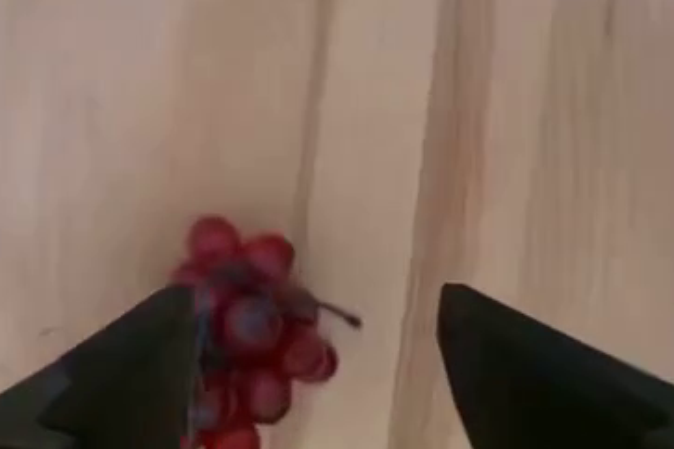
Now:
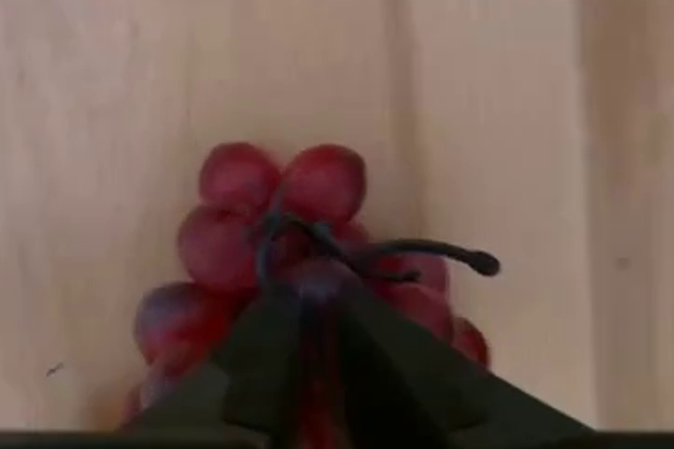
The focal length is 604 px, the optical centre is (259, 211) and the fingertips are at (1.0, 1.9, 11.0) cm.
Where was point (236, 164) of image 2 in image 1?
[215, 233]
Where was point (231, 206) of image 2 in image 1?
[209, 258]
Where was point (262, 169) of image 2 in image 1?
[231, 239]
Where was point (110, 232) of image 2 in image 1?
[103, 252]
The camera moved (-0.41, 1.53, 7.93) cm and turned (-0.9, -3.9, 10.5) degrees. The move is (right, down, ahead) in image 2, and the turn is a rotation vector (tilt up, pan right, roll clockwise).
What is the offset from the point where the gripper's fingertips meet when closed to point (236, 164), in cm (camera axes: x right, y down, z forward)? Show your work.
Same point in image 1: (215, 233)
Lens distortion: small
Corrected for the turn = (215, 233) rotated by (0.9, 3.9, -10.5) degrees = (260, 227)
Disparity in y = 227 - 164 = 63 px
Pixels from centre = 227 - 211 = 16 px
Depth = (focal length * move down - pixels from centre * move ahead) / disparity = (604 * 1.53 - 16 * 7.93) / 63 = (924.12 - 126.88) / 63 = 797.24 / 63 = 12.7 cm
Right of the camera = (x - centre x) * depth / focal length = (236 - 259) * 12.7 / 604 = -0.5 cm
Down from the camera = (y - centre y) * depth / focal length = (164 - 211) * 12.7 / 604 = -1.0 cm
Offset = (right, down, depth) - fingertips = (-0.5, -1.0, 12.7) - (1.0, 1.9, 11.0) = (-1.5, -2.9, 1.7) cm
Is that point where the fingertips would close? no
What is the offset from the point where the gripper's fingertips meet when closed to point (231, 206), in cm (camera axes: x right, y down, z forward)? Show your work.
Same point in image 1: (209, 258)
Lens distortion: small
Corrected for the turn = (209, 258) rotated by (0.9, 3.9, -10.5) degrees = (259, 253)
Disparity in y = 253 - 206 = 47 px
Pixels from centre = 253 - 211 = 42 px
Depth = (focal length * move down - pixels from centre * move ahead) / disparity = (604 * 1.53 - 42 * 7.93) / 47 = (924.12 - 333.06) / 47 = 591.06 / 47 = 12.6 cm
Right of the camera = (x - centre x) * depth / focal length = (231 - 259) * 12.6 / 604 = -0.6 cm
Down from the camera = (y - centre y) * depth / focal length = (206 - 211) * 12.6 / 604 = -0.1 cm
Offset = (right, down, depth) - fingertips = (-0.6, -0.1, 12.6) - (1.0, 1.9, 11.0) = (-1.6, -2.0, 1.6) cm
Is that point where the fingertips would close? no
